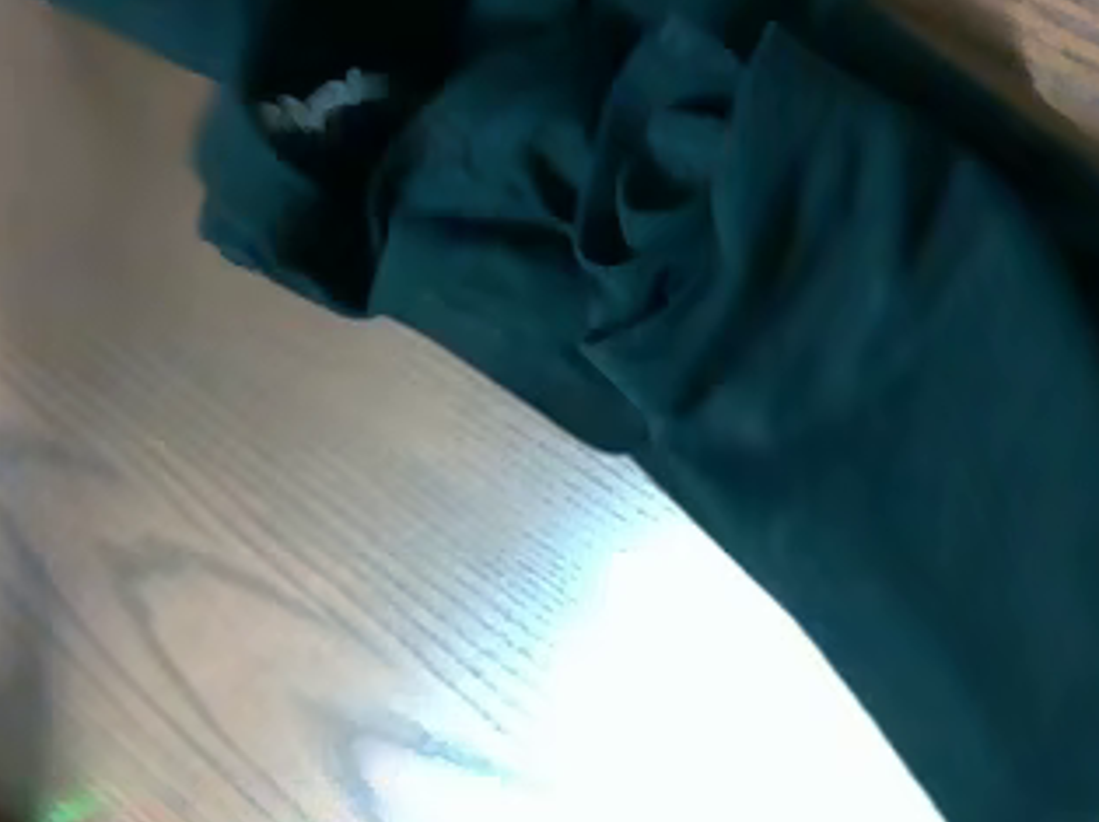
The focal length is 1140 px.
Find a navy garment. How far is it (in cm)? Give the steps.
Position in the image: (589, 145)
Endpoints: (536, 408), (867, 1)
Span in the image = √((867 - 536)² + (408 - 1)²) = 525 px
Actual span ≈ 13.8 cm
Depth = focal length × actual span / span in the image = 1140 × 13.8 / 525 = 30.0 cm
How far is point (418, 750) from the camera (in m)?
0.394
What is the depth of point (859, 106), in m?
0.261
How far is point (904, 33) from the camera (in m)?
0.291
